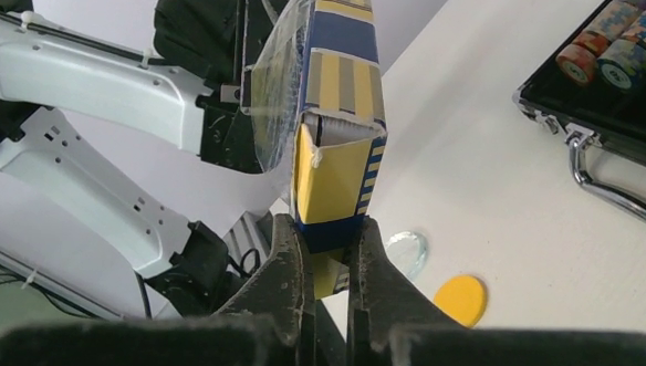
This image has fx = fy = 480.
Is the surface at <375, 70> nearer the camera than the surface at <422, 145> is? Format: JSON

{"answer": true}

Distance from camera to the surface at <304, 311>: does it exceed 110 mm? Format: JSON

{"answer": false}

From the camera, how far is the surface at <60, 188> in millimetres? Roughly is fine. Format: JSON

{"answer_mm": 462}

